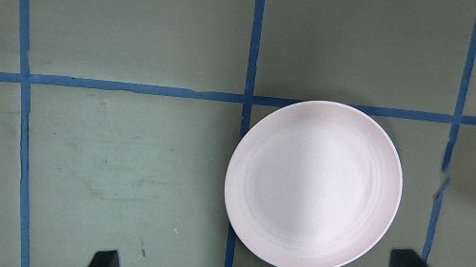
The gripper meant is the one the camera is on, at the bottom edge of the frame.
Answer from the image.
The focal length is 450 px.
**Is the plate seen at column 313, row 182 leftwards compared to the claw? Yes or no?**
No

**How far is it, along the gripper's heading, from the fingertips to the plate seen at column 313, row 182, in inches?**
For the fingertips to be even with the plate seen at column 313, row 182, the arm must advance 13.8 inches.

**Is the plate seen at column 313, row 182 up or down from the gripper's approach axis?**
To aim directly at the plate seen at column 313, row 182, the end effector must shift, in its own frame, down.

